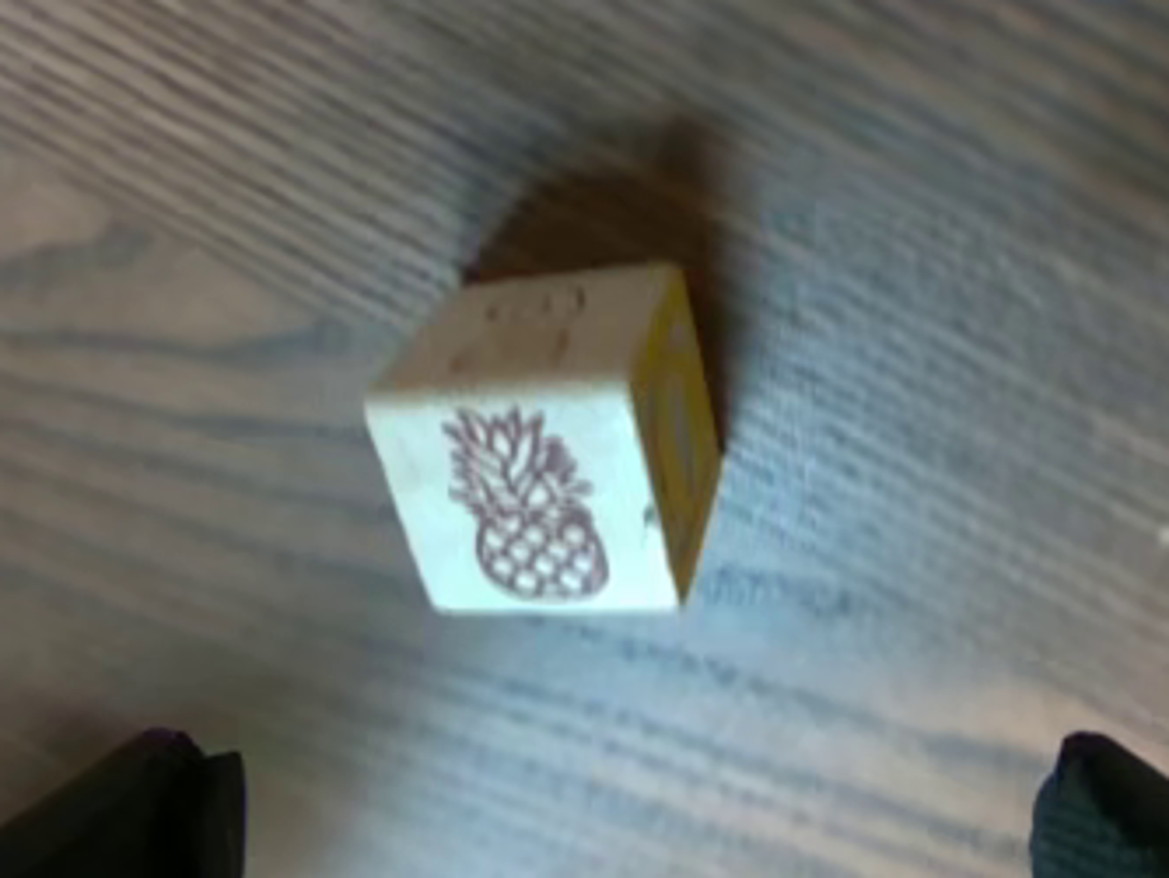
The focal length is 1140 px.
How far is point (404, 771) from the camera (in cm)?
19.6
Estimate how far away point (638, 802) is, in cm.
18.5
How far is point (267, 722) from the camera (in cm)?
19.9
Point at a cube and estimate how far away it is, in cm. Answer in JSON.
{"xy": [540, 418], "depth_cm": 11.6}
